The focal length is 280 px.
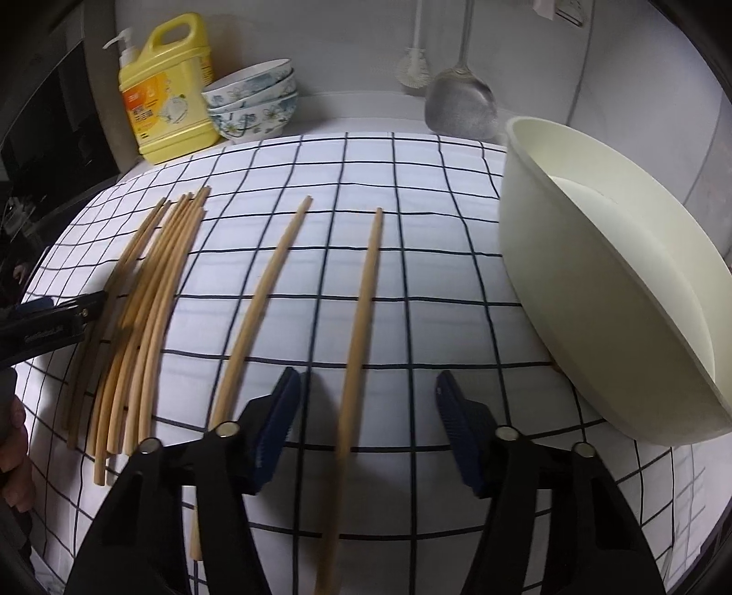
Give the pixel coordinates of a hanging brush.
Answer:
(413,68)

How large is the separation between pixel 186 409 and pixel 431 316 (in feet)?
0.440

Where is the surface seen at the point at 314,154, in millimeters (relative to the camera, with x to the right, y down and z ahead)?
(-51, -151, 238)

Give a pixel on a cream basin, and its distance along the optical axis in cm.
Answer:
(609, 293), 7.2 cm

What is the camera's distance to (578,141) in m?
0.179

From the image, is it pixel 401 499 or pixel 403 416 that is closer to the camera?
pixel 401 499

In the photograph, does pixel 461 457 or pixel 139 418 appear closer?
pixel 461 457

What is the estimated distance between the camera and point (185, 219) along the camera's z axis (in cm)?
19.1

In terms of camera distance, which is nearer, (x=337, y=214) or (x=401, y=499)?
(x=401, y=499)

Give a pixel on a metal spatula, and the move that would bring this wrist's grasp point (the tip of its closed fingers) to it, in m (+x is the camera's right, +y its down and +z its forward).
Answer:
[459, 105], offset (0.107, -0.279, 0.122)

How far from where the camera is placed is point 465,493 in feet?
0.310

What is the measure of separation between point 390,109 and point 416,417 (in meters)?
0.397

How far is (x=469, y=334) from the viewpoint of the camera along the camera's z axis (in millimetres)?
139

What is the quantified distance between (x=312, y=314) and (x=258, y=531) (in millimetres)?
108

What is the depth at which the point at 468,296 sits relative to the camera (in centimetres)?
15.3

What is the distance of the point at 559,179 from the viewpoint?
0.207 metres

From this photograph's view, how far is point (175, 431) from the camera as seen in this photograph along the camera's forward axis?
10.4 centimetres

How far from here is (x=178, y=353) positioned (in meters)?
0.128

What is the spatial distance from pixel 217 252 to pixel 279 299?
0.225 feet

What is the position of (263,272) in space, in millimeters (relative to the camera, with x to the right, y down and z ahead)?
(-62, -24, 160)
